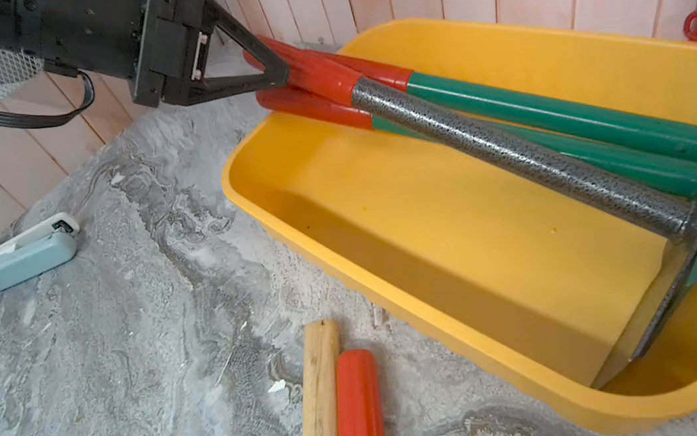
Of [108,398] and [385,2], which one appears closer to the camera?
[108,398]

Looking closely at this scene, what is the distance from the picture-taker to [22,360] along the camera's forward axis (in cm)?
42.2

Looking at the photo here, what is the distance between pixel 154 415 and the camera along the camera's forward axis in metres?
0.336

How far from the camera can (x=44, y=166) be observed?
0.654 meters

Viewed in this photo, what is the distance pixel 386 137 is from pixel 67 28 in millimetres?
278

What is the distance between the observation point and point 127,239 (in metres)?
0.491

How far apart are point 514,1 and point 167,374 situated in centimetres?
47.2

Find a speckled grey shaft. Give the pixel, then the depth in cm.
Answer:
[522, 151], 29.4 cm

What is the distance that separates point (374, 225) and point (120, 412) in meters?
0.241

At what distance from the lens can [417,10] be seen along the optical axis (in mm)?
553

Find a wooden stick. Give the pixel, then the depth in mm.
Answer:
(318,392), 283 mm

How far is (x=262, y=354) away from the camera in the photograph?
1.113 feet

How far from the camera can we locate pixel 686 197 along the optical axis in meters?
0.260

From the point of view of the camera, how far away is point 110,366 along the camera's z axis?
0.382 meters

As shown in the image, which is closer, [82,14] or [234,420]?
[82,14]

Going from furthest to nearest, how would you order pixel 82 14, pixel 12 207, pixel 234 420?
1. pixel 12 207
2. pixel 234 420
3. pixel 82 14

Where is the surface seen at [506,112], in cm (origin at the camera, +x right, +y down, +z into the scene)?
(12.1, -7.6, 33.6)

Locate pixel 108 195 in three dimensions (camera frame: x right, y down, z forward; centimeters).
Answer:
(-29.9, -2.6, 56.5)

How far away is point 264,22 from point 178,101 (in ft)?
1.767
